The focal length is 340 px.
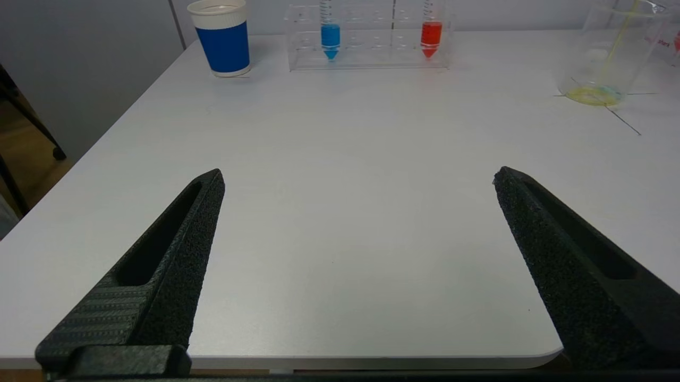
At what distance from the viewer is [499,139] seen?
375mm

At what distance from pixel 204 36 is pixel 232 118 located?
140 millimetres

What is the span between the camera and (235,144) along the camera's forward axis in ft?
1.260

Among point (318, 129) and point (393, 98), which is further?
point (393, 98)

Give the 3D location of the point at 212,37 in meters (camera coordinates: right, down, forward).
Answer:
(-0.170, -0.207, 0.468)

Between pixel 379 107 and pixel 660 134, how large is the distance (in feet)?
1.019

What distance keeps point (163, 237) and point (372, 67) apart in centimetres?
49.8

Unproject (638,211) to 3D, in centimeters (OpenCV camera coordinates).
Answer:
(25.8, 2.0, 29.0)

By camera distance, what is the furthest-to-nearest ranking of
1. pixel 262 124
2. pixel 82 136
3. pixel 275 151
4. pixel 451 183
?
pixel 82 136, pixel 262 124, pixel 275 151, pixel 451 183

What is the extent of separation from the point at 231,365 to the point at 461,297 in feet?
0.519

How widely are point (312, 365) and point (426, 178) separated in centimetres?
19.8

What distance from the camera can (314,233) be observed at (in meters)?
0.284

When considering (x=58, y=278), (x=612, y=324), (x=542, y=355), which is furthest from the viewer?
(x=58, y=278)

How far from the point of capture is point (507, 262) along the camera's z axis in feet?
0.841

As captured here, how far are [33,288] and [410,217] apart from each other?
0.297 meters

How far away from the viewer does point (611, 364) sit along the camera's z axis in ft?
0.226

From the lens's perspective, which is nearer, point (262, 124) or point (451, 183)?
point (451, 183)

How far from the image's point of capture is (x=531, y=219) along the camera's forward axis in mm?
99

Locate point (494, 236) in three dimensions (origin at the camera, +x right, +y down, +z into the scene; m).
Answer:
(0.127, 0.039, 0.276)

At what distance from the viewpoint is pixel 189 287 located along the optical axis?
0.293 feet

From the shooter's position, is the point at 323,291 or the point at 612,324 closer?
the point at 612,324

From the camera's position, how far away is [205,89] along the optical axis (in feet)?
1.613

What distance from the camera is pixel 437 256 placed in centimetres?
26.3
